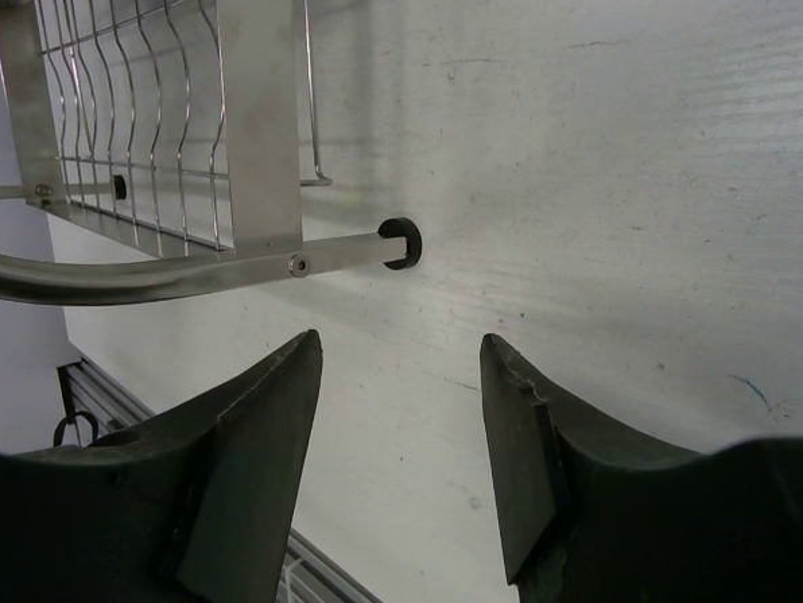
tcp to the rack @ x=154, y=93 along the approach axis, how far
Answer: 292mm or so.
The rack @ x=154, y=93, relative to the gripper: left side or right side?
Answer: I'm going with left.
